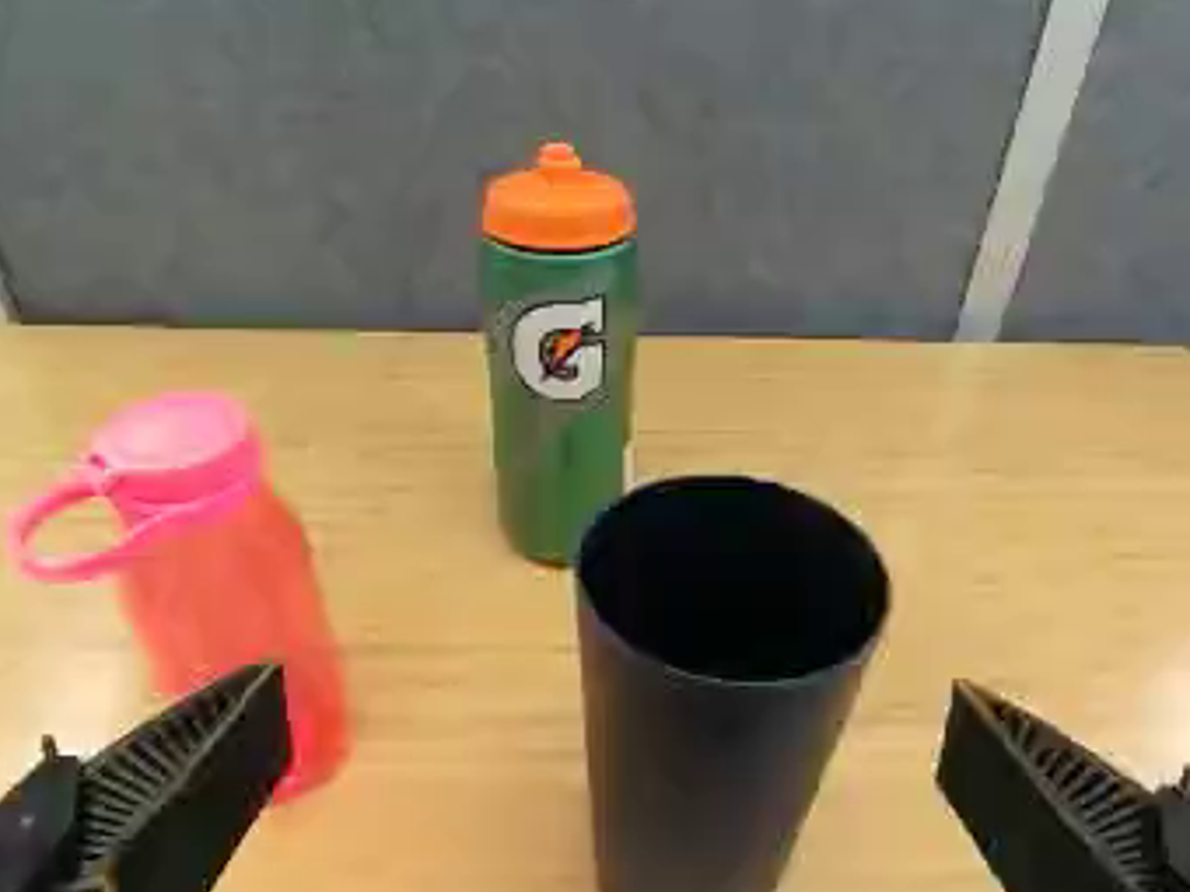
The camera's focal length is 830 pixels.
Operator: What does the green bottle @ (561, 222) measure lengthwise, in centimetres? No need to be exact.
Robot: It comes to about 22 centimetres.
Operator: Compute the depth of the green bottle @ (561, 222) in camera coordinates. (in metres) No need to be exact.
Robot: 0.37 metres, roughly.
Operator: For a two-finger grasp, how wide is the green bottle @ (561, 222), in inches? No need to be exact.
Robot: I'd estimate 3 inches.
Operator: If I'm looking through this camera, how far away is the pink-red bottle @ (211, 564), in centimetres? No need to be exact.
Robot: About 28 centimetres from the camera.
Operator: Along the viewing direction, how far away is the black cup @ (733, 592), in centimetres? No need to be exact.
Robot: 30 centimetres or so.
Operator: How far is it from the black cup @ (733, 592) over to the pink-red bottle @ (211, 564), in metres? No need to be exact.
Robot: My estimate is 0.18 metres.
